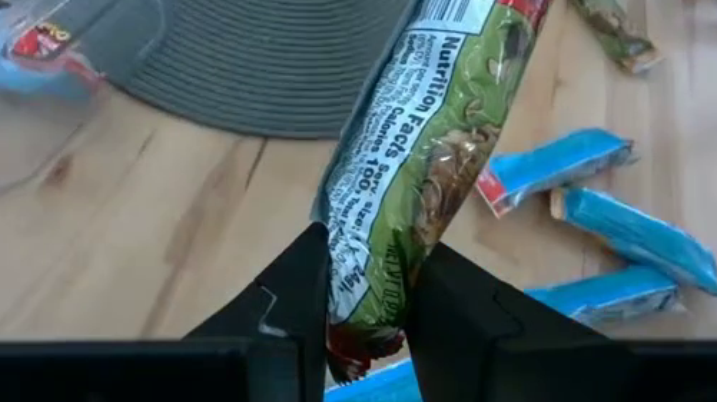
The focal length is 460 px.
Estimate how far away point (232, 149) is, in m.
0.251
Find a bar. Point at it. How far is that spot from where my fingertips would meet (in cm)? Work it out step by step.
Where the fingertips would meet: at (364, 241), depth ≈ 11.0 cm
Bar: at (461, 115), depth ≈ 8.8 cm
Ahead = object depth - fingertip depth = 8.8 - 11.0 = -2.2 cm
Right of the fingertips ≈ 1.6 cm
Down from the fingertips ≈ -2.8 cm
Distance = sqrt(ahead^2 + right^2 + down^2) = sqrt((-2.2)^2 + 1.6^2 + (-2.8)^2) = 3.9 cm
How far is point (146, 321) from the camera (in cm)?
20.6
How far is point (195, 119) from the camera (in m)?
0.250
